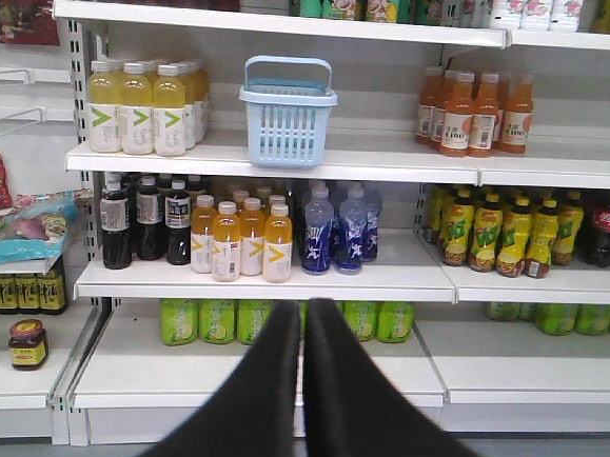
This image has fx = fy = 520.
Which is closest to the camera between the point at 269,323 and the point at 487,408?
Answer: The point at 269,323.
Please verify whether the lens is less than 70 centimeters from the point at 56,324. Answer yes or no.
Answer: No.
Of the two, the point at 307,384 and the point at 492,261, which is closest to the camera?
Answer: The point at 307,384.
What's the depth of the point at 320,110 in this frame (centimetres)?
Answer: 101.6 centimeters.
